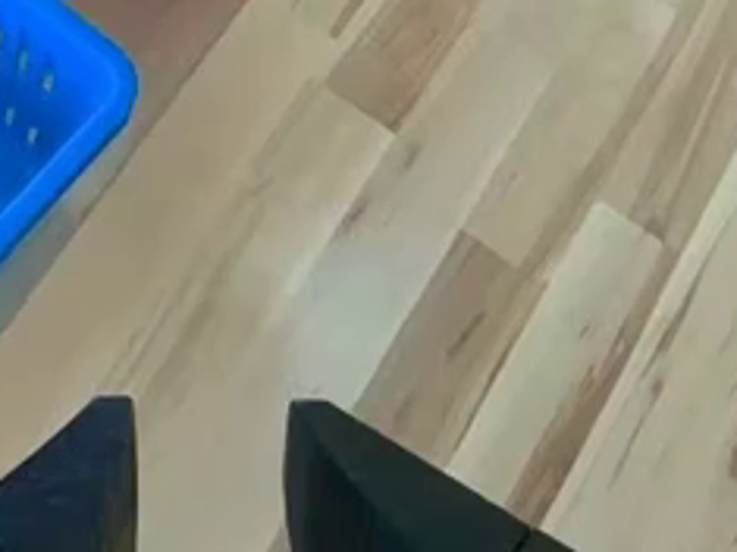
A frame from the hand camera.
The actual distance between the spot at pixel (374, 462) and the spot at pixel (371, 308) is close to 13 inches.
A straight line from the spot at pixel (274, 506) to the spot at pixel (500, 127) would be 8 inches long.
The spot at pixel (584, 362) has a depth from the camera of 18 inches.
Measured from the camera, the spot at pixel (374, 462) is 4 inches away.
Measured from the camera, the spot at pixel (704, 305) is 19 inches away.
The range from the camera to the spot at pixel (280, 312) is 16 inches.
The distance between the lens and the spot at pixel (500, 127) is 19 inches.
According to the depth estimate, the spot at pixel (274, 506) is 15 inches from the camera.
